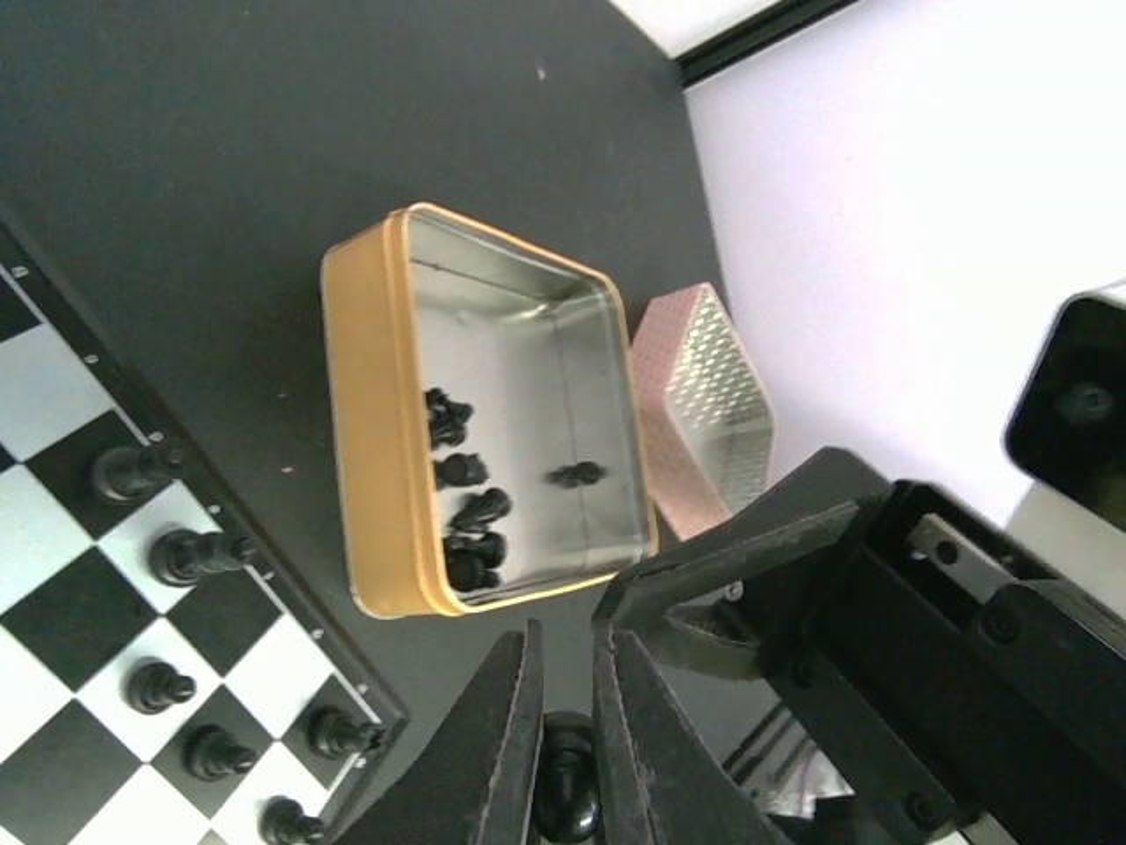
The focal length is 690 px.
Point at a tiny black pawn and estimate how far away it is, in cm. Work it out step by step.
Location: (213, 752)
Opposite edges: (191, 739), (238, 774)
Size in the image = sqrt((238 - 191)^2 + (774 - 739)^2) = 59 px
True size: about 1.9 cm
Distance from the camera = focal length * true size / size in the image = 690 * 1.9 / 59 = 22.2 cm
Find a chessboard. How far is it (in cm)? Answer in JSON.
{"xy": [189, 705], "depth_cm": 22.5}
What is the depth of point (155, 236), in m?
0.26
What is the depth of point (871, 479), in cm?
16.4
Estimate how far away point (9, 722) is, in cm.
18.7
